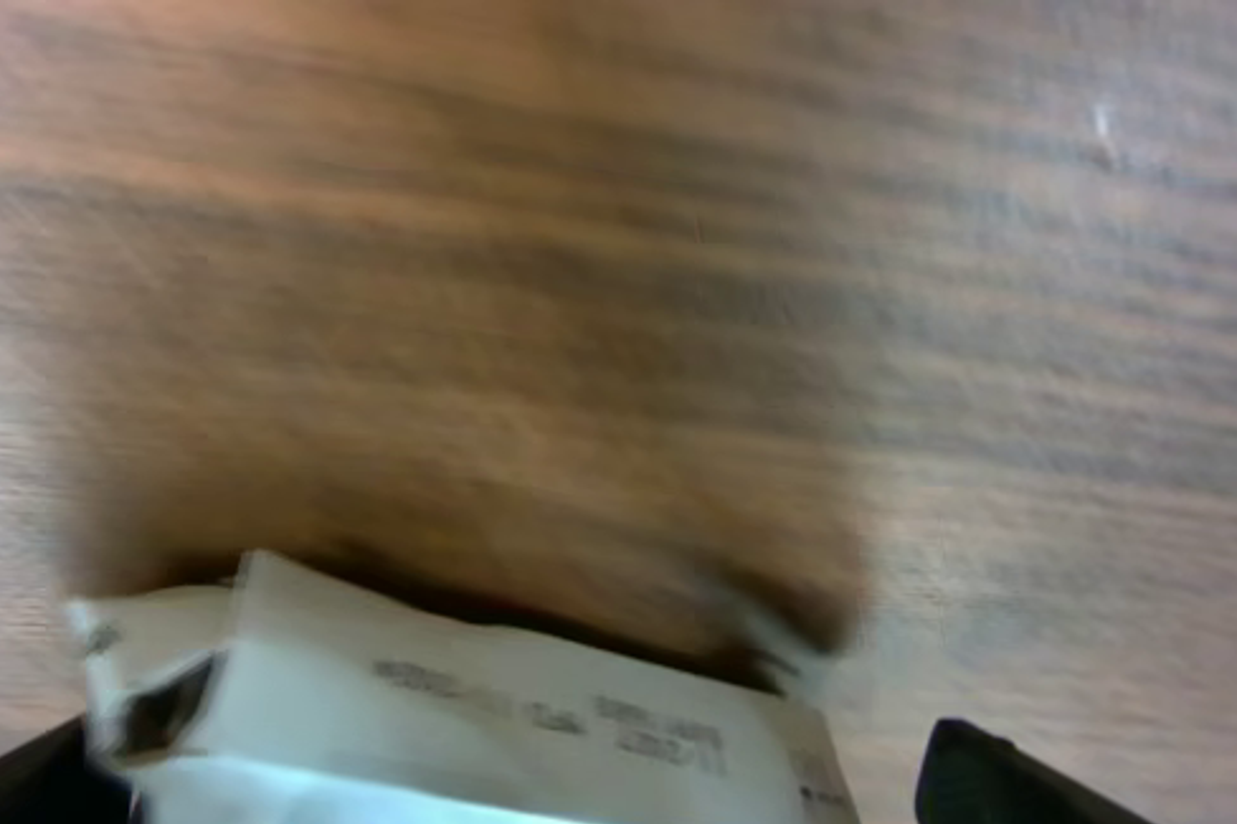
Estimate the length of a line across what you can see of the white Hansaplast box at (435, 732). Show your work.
Physical size: about 7.8 cm
Opposite edges: (89, 732), (825, 732)
Size in pixels = 825 - 89 = 736 px
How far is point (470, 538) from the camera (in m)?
0.083
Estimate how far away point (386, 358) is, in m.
0.072
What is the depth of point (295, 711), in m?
0.070
